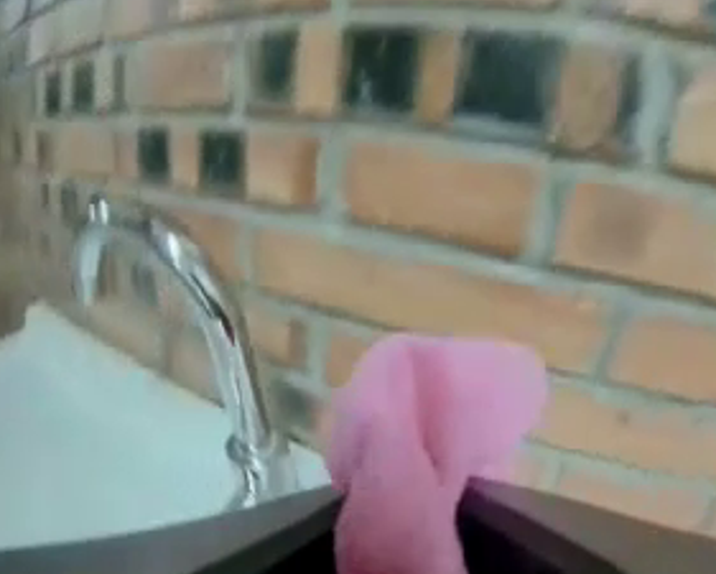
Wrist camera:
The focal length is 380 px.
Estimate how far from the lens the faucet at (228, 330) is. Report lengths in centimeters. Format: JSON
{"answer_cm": 20.7}
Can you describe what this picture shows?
A gripper holds a soft pink cloth near a white sink with a curved chrome faucet, in front of a brick wall.
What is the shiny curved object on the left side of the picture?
A chrome faucet
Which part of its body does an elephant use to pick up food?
An elephant picks up food with its trunk.
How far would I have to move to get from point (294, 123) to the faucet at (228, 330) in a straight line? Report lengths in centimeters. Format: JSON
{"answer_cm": 12.6}
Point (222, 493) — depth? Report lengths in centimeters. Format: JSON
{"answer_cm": 32.0}
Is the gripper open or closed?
Closed on something pink
